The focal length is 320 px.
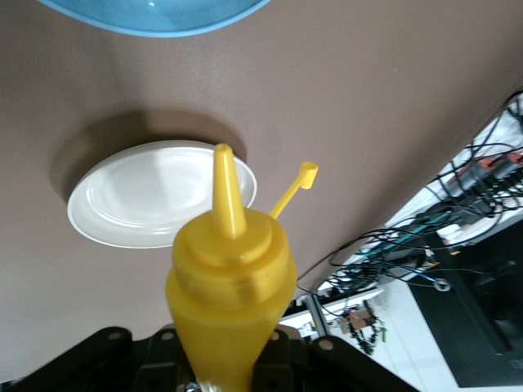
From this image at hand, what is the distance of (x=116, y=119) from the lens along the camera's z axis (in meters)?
0.26

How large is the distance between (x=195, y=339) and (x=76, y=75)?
0.21 meters

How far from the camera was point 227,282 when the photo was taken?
88mm

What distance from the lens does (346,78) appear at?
30.9 centimetres

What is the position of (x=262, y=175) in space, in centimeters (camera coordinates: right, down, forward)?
(-0.1, -2.9, 41.1)

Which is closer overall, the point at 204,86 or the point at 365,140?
the point at 204,86

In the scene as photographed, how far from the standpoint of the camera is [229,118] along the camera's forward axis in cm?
30.6

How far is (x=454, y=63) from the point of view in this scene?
33.8cm

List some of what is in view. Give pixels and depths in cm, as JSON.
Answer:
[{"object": "bottle", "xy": [231, 277], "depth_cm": 8.8}]

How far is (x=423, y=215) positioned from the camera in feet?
2.56

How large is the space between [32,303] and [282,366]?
59.9cm

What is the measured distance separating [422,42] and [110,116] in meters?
0.29

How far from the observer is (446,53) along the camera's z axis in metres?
0.32

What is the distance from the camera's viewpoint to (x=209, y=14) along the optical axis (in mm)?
197

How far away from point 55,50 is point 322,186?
0.37m

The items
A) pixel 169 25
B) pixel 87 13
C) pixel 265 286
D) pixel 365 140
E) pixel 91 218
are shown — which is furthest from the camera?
pixel 365 140

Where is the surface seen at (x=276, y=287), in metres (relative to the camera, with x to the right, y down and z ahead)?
(0.004, 0.028, 0.097)

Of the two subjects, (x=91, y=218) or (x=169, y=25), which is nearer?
(x=169, y=25)
